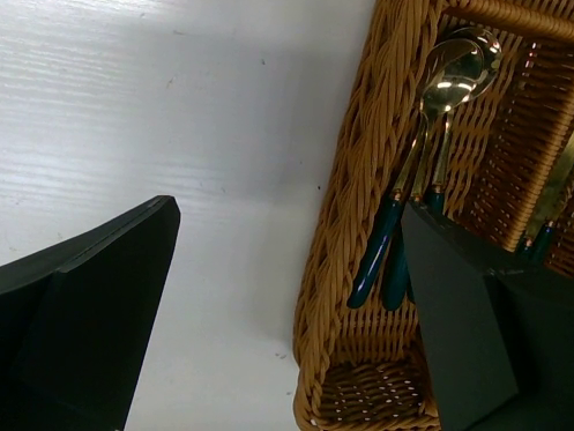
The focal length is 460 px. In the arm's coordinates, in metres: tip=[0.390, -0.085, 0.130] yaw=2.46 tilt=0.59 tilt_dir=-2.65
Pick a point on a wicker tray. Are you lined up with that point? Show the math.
Wicker tray: at (363, 384)
Spot straight below the gripper: (243, 118)
Gap right in the picture ≈ 0.075 m
Gap up in the picture ≈ -0.194 m
Picture right, in the arm's axes = (cos(yaw), sin(yaw)) = (cos(2.46), sin(2.46)) = (-0.777, 0.630)
Picture up, in the arm's axes = (-sin(yaw), cos(yaw)) = (-0.630, -0.777)
Move = gap right * picture right + gap up * picture up = 0.075 * (-0.777, 0.630) + (-0.194) * (-0.630, -0.777) = (0.064, 0.198) m
Target = tip + move = (0.390, -0.085) + (0.064, 0.198) = (0.454, 0.113) m
Length of the move = sqrt(0.064^2 + 0.198^2) = 0.208 m
Lined up (within 0.02 m)? 0.208 >= 0.02, so no
